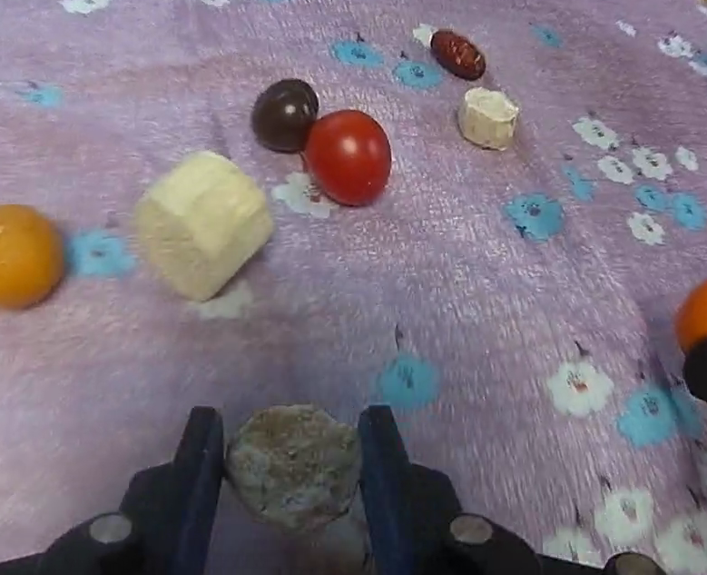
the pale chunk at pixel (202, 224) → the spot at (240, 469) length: 68 millimetres.
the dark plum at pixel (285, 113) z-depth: 188 millimetres.
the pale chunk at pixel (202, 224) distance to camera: 145 millimetres.
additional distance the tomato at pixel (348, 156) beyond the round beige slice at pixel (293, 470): 70 millimetres.
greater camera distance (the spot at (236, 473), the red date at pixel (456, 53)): The red date at pixel (456, 53).
